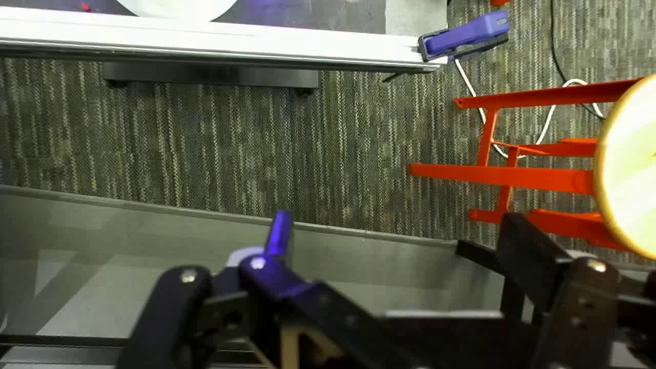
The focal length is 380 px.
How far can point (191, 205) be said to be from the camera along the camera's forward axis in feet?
3.68

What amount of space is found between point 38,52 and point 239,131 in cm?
79.2

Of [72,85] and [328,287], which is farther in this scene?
[72,85]

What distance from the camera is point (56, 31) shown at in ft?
1.06

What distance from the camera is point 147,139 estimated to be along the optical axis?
1.09m

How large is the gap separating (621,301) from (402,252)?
3.892 feet

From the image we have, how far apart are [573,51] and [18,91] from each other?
1801 millimetres

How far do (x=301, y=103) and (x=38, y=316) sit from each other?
97.8 cm

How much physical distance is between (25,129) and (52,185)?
0.534 ft

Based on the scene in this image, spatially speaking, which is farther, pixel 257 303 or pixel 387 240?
pixel 387 240

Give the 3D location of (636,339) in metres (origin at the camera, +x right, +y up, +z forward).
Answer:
(0.092, -0.046, 0.113)

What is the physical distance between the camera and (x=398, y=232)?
1.26 meters

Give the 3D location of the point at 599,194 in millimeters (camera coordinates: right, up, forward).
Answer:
(459, -17, 637)

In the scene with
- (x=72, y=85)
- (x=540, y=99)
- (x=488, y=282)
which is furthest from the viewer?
(x=488, y=282)

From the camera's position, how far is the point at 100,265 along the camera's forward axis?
108.6 centimetres

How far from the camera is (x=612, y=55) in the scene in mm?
1433

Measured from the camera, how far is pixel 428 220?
50.68 inches

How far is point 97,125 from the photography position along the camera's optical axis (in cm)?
105.6

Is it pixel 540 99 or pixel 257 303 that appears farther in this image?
pixel 540 99

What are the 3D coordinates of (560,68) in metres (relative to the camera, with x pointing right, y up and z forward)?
(0.858, 0.429, 1.391)

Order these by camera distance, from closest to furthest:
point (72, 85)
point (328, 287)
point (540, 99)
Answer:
point (328, 287) < point (540, 99) < point (72, 85)

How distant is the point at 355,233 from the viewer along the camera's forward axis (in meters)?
1.23

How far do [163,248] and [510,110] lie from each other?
49.23 inches
